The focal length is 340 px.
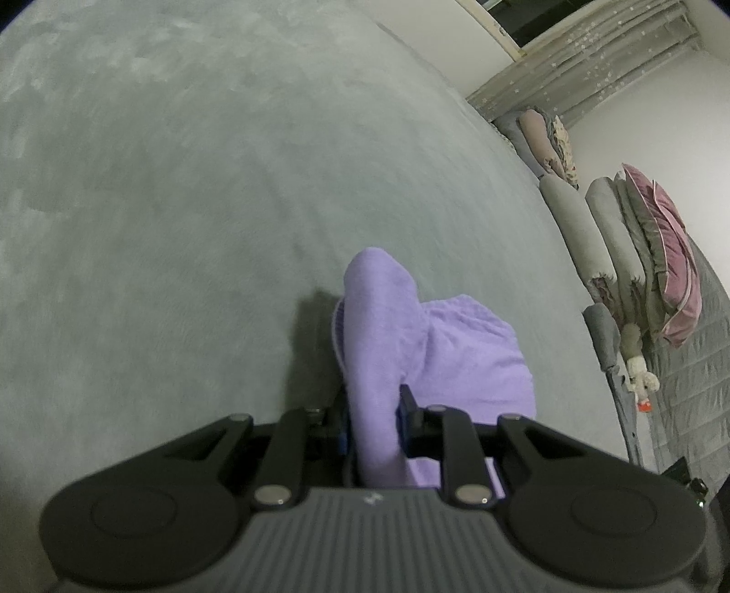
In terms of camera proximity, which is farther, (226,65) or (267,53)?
(267,53)

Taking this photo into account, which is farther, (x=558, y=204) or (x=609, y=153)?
(x=609, y=153)

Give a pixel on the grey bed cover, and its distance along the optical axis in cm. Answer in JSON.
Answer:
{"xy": [205, 205], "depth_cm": 12.6}

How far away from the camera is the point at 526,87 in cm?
179.1

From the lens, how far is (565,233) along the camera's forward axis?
1.101m

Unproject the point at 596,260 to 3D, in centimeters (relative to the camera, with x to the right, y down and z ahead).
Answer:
(76.2, -18.4, 96.5)

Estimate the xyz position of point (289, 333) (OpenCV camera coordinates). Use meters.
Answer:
(-0.034, 0.008, 0.133)

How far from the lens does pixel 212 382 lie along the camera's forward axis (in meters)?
0.101

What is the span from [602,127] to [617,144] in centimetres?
23.6

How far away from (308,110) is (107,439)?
0.816 feet

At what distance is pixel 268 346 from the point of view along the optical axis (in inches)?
4.85

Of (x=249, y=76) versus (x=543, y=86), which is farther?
(x=543, y=86)

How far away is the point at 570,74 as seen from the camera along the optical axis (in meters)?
1.645

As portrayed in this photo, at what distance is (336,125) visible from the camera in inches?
9.51

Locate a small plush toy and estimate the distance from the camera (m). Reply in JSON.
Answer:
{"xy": [639, 370], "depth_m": 0.973}

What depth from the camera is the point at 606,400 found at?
22.99 inches

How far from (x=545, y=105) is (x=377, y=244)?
263.1 cm

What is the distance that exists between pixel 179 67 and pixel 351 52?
0.370 metres

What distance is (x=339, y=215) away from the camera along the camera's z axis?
19.0 cm
